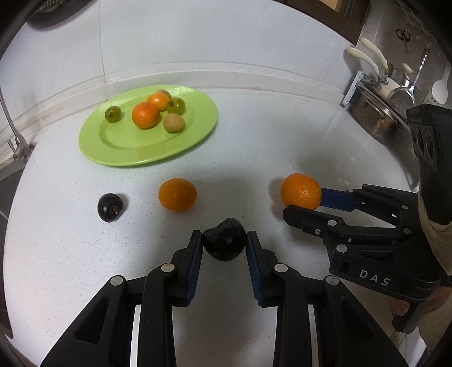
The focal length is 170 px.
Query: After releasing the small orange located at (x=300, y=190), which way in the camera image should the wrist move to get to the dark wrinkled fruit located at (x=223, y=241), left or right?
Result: left
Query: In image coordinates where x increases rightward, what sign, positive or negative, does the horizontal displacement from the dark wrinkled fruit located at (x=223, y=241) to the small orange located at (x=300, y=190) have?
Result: positive
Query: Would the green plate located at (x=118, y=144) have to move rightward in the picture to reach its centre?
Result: yes
